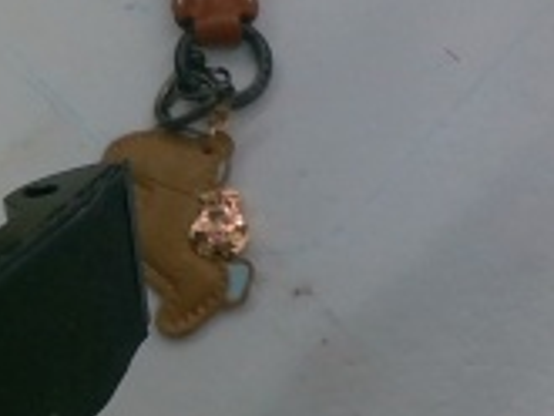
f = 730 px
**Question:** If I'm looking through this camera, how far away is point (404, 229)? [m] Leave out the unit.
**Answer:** 0.205

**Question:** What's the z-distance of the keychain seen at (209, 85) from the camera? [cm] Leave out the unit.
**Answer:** 21.4

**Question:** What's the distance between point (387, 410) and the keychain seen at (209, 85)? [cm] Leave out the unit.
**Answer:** 10.2

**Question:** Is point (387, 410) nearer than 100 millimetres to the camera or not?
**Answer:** no

